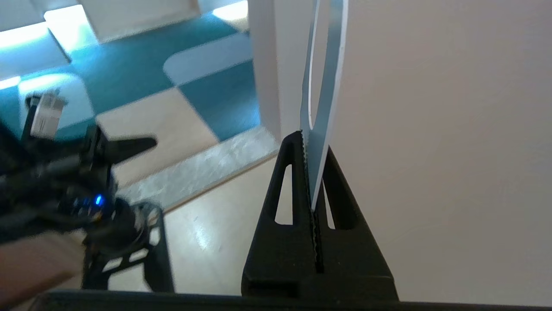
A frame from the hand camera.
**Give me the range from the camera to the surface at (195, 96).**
181.7cm

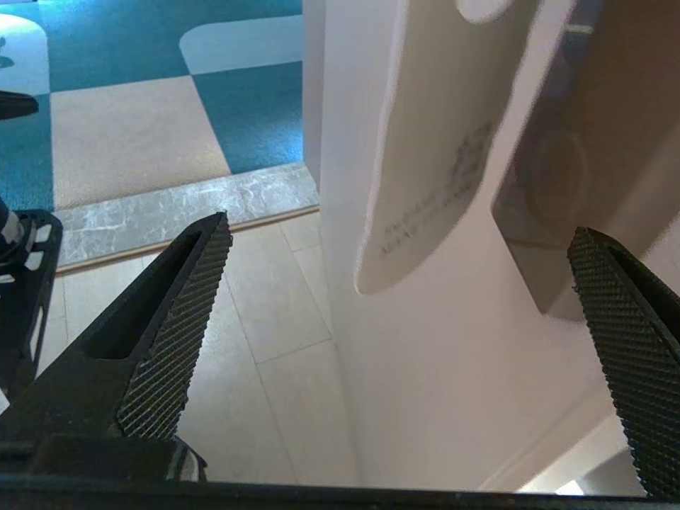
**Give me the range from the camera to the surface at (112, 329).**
8.6cm

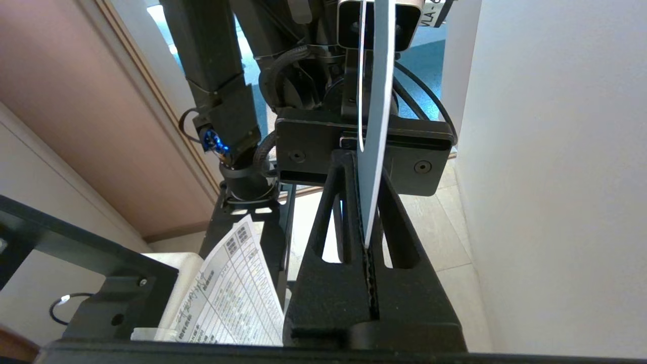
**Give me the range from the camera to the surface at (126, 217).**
113.0cm

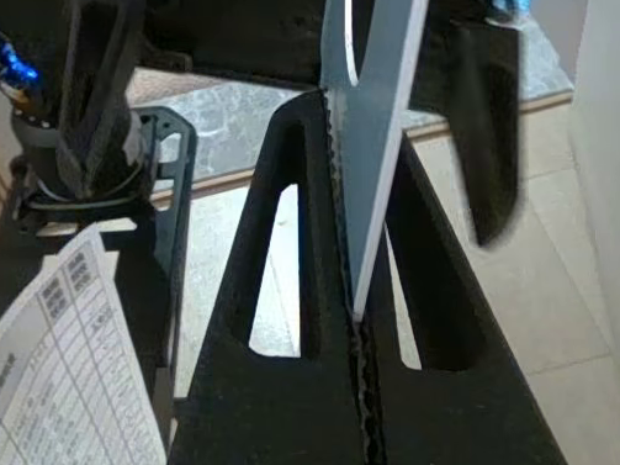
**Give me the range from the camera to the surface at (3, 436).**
28.5cm

